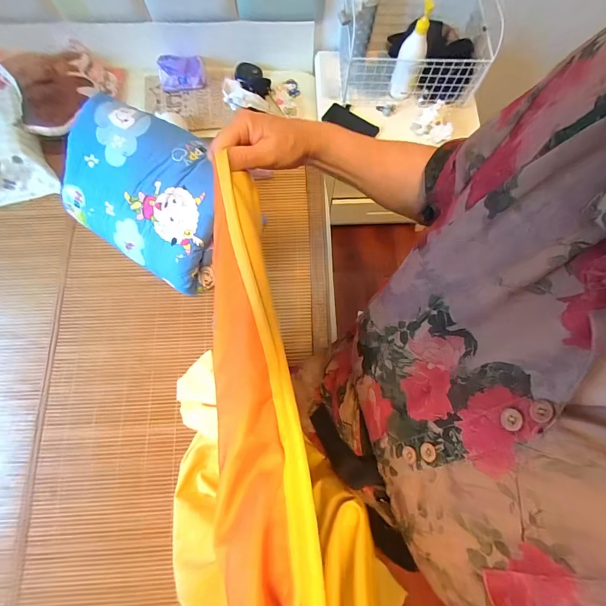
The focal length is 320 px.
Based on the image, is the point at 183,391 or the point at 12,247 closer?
the point at 183,391

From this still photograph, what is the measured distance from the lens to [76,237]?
906 mm

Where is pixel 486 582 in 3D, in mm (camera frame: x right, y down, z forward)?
(118, 180, 204)

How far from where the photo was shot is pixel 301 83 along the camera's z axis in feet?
3.46

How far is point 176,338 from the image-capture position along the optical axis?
848 mm

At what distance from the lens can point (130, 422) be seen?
789mm

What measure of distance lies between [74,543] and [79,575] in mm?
66

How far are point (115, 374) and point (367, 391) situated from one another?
774 millimetres

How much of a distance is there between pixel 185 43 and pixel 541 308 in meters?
1.26

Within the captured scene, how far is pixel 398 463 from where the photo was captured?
0.26 m

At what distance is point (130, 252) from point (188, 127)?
1.625 ft

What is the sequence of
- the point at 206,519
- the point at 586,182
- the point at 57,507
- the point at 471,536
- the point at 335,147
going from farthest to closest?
1. the point at 57,507
2. the point at 206,519
3. the point at 335,147
4. the point at 471,536
5. the point at 586,182

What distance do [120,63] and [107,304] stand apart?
2.659ft

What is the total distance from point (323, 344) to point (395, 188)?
0.51 meters

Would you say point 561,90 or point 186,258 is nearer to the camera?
point 561,90

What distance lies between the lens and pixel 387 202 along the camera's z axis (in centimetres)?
41.4

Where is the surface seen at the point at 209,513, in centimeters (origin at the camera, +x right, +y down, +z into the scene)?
(-19.6, 44.1, 66.2)

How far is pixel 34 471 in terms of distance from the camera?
75.9cm

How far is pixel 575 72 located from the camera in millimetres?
184

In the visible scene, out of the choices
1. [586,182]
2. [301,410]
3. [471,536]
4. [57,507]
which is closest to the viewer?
[586,182]

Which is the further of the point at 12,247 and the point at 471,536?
the point at 12,247

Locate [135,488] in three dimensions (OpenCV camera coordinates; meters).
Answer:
(-0.402, 0.446, 0.759)

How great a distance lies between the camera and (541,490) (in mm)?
173
